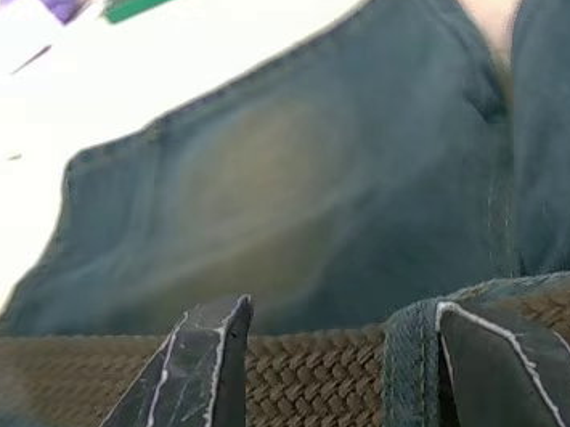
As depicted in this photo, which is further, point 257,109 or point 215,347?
point 257,109

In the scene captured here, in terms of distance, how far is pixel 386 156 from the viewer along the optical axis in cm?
23.7

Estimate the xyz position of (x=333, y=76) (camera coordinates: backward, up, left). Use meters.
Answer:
(-0.306, 0.065, -0.024)

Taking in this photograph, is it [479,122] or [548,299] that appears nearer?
[548,299]

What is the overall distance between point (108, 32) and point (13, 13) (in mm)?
154

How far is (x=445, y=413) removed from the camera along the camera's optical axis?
10.0cm

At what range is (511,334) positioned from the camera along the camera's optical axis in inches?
3.01

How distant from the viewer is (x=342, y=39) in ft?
1.064

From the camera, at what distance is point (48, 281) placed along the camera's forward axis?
34.3 cm

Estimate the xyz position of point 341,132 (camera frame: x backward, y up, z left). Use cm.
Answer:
(-27.1, 3.4, -2.4)

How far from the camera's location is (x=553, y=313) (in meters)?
0.097

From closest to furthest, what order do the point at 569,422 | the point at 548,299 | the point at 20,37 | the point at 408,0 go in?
the point at 569,422 → the point at 548,299 → the point at 408,0 → the point at 20,37

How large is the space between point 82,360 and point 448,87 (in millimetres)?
166

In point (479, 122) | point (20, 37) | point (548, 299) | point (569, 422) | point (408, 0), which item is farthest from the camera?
point (20, 37)

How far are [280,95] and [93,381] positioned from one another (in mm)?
181

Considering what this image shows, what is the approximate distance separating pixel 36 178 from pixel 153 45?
0.468 feet

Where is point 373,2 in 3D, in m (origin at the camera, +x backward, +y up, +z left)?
(-0.332, 0.109, -0.046)

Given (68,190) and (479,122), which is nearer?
(479,122)

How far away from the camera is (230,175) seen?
309 millimetres

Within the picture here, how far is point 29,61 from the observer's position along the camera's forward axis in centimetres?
72.7

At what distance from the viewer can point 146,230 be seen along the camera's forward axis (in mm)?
319

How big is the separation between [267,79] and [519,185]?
190 millimetres

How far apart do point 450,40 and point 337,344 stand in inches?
7.15
